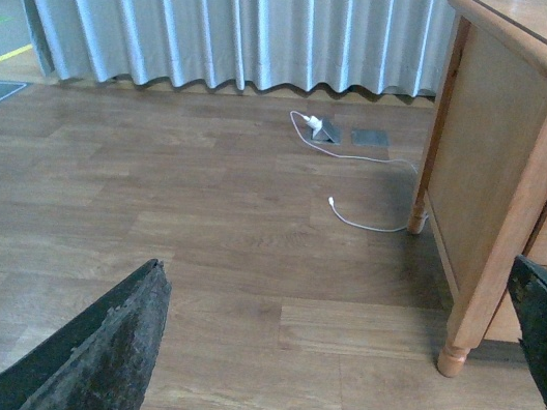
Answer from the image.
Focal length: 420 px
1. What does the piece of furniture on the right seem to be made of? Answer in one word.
Wood
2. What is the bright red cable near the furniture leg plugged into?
The cable is white, not red; it runs to a floor outlet.
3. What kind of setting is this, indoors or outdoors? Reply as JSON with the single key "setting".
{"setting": "indoors"}
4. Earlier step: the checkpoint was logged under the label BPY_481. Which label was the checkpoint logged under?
BPY_481
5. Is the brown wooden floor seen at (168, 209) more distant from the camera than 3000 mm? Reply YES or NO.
NO
